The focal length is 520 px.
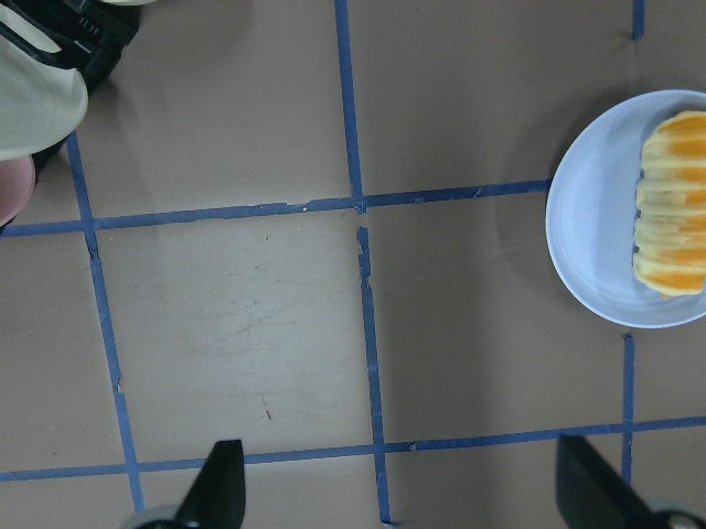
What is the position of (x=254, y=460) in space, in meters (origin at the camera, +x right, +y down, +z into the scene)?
(-0.106, 0.194, 0.508)

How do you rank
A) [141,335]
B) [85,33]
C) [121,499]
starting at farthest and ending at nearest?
[121,499]
[141,335]
[85,33]

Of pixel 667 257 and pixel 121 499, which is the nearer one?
pixel 667 257

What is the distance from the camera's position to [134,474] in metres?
0.510

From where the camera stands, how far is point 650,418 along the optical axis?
1.663 feet

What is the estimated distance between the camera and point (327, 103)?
17.08 inches

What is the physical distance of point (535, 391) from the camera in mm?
499

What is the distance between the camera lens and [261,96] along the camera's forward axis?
432 mm

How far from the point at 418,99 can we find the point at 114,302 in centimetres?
32.7

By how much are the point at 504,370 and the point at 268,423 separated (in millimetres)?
233

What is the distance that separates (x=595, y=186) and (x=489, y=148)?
3.94 inches

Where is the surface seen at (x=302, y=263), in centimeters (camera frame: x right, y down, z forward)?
(-5.3, 0.1, 46.7)

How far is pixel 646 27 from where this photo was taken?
0.421 metres

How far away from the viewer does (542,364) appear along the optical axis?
0.493m

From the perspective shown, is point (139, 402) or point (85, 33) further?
point (139, 402)

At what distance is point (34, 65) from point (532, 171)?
413 mm

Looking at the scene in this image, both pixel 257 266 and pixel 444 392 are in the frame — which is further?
pixel 444 392

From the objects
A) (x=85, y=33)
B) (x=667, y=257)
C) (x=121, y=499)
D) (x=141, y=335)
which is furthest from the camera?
(x=121, y=499)

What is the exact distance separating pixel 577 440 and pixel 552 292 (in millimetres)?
362

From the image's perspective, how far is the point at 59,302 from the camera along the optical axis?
0.471 meters

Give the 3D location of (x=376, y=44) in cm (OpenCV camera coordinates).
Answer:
(1.2, -18.0, 42.3)

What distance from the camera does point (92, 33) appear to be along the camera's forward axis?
39.9 cm

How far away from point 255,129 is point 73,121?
5.35 inches
